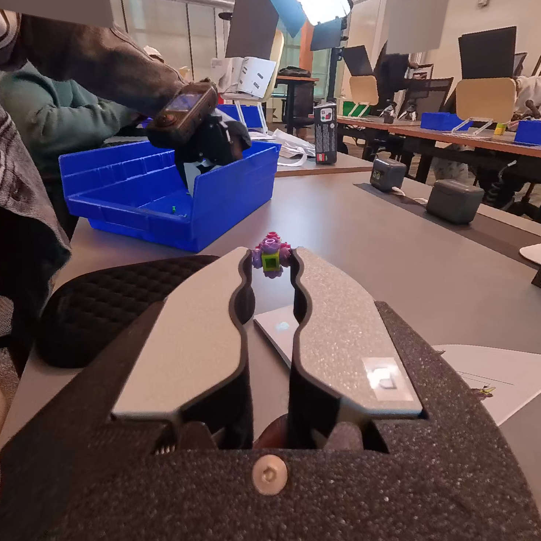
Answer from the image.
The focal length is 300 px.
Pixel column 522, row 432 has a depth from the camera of 194 mm.
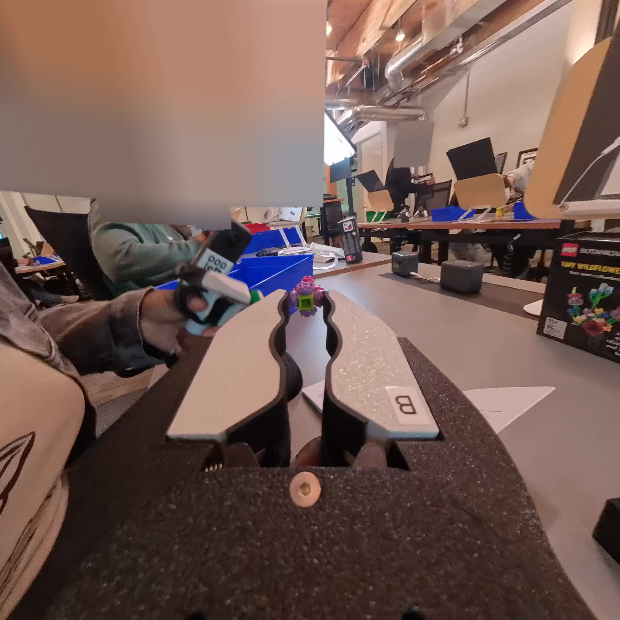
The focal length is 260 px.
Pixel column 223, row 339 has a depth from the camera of 93 mm.
